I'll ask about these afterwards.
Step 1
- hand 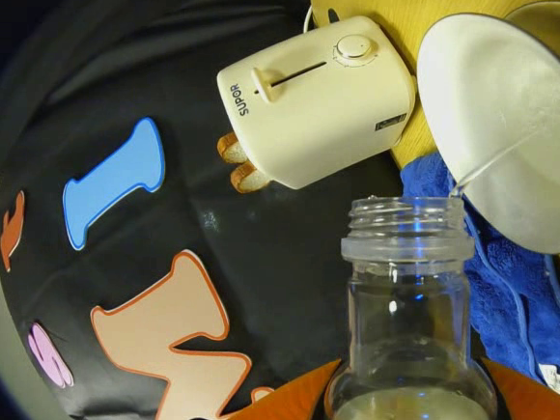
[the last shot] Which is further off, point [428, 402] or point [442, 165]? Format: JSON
{"value": "point [442, 165]"}
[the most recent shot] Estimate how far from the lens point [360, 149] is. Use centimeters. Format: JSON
{"value_cm": 32.2}
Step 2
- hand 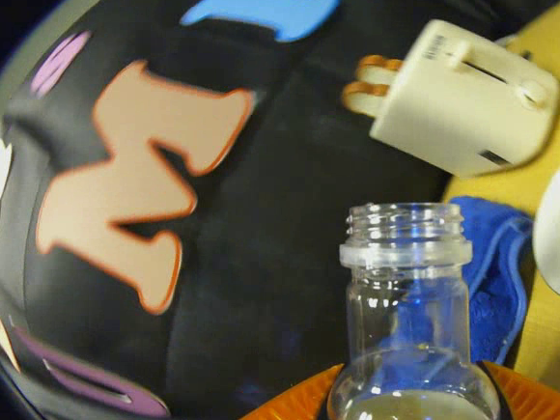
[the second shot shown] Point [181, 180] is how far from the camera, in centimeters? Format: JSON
{"value_cm": 44.8}
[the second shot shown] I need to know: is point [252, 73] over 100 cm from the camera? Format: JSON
{"value": false}
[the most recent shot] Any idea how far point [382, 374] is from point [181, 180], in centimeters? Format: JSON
{"value_cm": 42.5}
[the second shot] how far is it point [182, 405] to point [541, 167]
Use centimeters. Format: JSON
{"value_cm": 65.2}
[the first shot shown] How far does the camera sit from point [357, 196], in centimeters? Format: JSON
{"value_cm": 44.9}
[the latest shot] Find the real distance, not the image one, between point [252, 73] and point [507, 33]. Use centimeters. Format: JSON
{"value_cm": 50.5}
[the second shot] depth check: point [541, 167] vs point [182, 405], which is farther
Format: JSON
{"value": "point [182, 405]"}
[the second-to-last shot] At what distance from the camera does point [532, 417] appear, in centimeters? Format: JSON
{"value_cm": 5.0}
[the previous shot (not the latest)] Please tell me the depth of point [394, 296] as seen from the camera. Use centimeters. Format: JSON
{"value_cm": 7.9}
